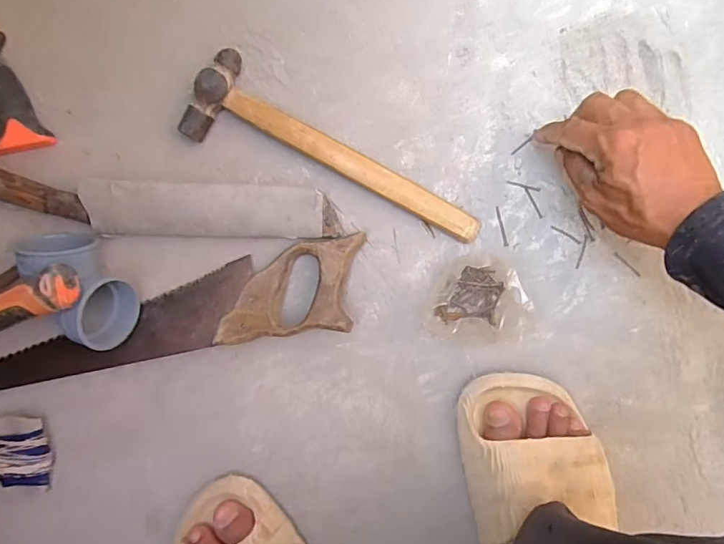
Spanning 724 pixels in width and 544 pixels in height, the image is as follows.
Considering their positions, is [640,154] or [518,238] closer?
[640,154]

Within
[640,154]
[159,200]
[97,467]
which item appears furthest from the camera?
[97,467]

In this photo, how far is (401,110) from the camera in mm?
490

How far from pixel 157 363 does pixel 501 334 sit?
0.34m

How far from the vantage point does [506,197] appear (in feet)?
1.62

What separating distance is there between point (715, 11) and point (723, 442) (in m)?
0.41

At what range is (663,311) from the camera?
0.50 metres

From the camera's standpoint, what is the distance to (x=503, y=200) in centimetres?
49.4

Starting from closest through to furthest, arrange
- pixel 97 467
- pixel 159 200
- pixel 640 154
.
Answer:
1. pixel 640 154
2. pixel 159 200
3. pixel 97 467

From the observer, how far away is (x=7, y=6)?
48.6cm

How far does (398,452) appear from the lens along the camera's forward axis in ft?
1.69

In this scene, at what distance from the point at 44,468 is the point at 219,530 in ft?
0.62

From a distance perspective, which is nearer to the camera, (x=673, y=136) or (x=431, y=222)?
(x=673, y=136)

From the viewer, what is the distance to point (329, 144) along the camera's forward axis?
18.85 inches

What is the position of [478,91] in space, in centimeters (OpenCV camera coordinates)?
(11.1, -17.2, 48.9)

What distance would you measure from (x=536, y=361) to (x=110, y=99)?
19.15 inches

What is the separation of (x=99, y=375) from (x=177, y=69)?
0.31 meters

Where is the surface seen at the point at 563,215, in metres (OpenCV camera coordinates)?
(0.194, -0.054, 0.491)

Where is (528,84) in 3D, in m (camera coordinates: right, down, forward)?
(0.159, -0.179, 0.487)

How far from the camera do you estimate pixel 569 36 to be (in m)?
0.48

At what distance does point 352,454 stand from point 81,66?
461mm

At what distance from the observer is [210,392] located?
1.696 ft

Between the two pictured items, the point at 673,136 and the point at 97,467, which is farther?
the point at 97,467
